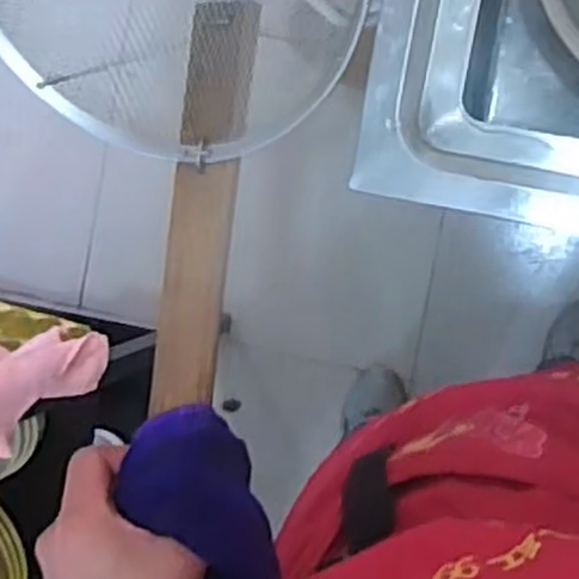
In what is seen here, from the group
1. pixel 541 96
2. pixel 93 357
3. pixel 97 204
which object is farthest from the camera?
pixel 97 204

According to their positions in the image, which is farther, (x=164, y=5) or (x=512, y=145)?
(x=512, y=145)

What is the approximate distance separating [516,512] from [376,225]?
0.871m

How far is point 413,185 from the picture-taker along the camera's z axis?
653 mm

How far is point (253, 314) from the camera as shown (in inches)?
55.19

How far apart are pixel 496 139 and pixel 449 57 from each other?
7.1 centimetres

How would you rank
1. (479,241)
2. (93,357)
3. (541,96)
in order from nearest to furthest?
(541,96)
(93,357)
(479,241)

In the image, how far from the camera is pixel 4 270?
1.505m

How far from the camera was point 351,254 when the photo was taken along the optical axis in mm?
1356

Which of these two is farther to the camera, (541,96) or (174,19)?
(541,96)

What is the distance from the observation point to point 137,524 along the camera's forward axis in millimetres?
473

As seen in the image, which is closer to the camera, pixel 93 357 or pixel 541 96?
pixel 541 96

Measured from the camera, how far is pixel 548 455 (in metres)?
0.546

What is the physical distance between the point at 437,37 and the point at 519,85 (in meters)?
0.183

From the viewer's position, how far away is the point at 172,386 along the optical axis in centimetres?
51.4

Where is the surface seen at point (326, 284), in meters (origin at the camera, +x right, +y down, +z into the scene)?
(0.059, -0.008, 1.372)

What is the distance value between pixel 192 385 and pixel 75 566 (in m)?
0.110

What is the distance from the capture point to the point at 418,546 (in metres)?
0.428

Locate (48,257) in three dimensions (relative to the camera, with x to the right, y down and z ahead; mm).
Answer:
(-397, -55, 1495)

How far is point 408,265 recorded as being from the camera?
1348 millimetres

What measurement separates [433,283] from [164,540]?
3.058 feet

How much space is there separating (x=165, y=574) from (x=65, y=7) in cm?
33.7

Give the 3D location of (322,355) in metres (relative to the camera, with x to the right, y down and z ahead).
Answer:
(0.054, 0.103, 1.390)
